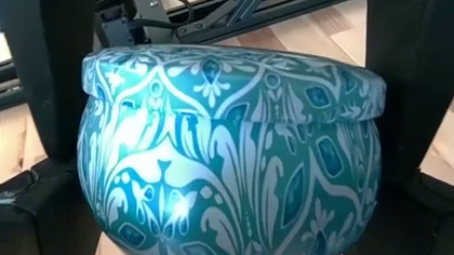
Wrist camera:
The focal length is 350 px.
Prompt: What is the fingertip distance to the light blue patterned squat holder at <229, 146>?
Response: About 5.2cm straight-line.

